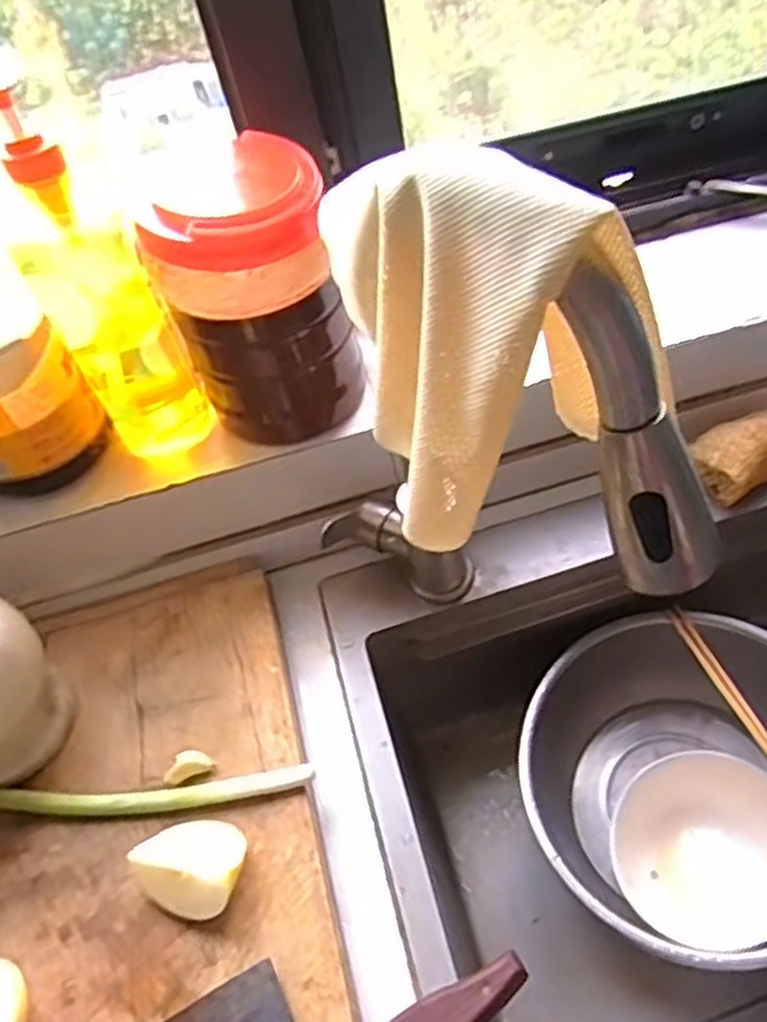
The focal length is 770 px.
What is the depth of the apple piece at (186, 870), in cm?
48.5
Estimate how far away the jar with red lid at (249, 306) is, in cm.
56.5
